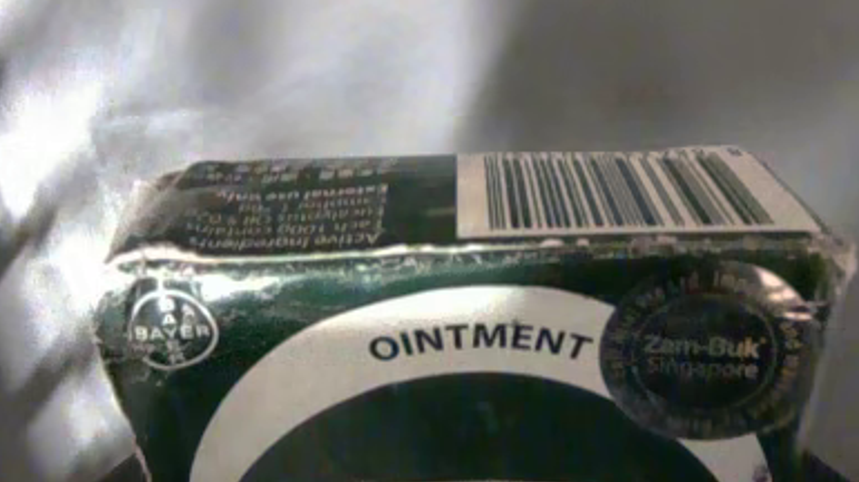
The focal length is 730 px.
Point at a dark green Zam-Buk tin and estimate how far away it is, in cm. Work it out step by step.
Pixel: (465, 355)
Edge pixels: (110, 374), (815, 371)
Span in the image = sqrt((815 - 110)**2 + (374 - 371)**2) = 705 px
Real span ~ 6.1 cm
Distance from the camera = focal length * real span / span in the image = 730 * 6.1 / 705 = 6.3 cm
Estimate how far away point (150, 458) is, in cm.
6.6
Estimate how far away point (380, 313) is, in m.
0.060
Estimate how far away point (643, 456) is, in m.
0.064
